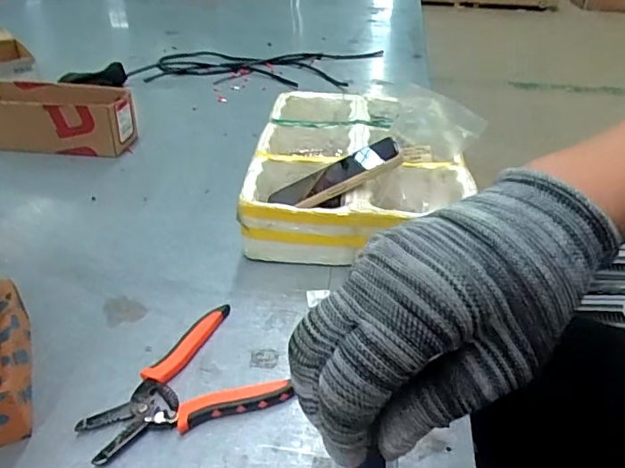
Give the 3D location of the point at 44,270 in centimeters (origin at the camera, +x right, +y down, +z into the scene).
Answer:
(-28.9, 3.9, 55.0)

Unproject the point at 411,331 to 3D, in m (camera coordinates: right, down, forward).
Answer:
(0.033, 0.033, 0.171)

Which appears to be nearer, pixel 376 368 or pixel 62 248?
pixel 376 368

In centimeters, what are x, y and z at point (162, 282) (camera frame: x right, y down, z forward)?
(-15.6, 5.1, 53.0)

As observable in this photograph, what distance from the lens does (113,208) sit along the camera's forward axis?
25.93 inches

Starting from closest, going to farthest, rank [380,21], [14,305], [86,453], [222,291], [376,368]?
[376,368] < [86,453] < [14,305] < [222,291] < [380,21]

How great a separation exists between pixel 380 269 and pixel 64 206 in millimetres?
585

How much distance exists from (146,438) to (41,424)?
8.7cm

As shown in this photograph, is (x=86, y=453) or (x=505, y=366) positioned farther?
(x=86, y=453)

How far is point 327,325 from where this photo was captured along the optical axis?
190 mm

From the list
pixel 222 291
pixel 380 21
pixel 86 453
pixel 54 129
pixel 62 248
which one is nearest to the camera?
pixel 86 453

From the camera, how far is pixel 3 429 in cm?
37.2

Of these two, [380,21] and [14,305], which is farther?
[380,21]

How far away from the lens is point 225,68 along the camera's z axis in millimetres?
1126

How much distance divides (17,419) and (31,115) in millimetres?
519

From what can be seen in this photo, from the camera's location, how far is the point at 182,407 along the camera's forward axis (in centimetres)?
39.3

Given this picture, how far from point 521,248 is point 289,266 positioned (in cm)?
38.0

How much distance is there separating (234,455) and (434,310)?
0.265m

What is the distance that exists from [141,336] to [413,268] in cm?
35.9

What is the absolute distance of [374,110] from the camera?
790mm

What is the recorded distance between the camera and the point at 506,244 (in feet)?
0.620

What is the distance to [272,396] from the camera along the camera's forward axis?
16.10 inches

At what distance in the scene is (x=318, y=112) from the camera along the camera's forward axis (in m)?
0.806
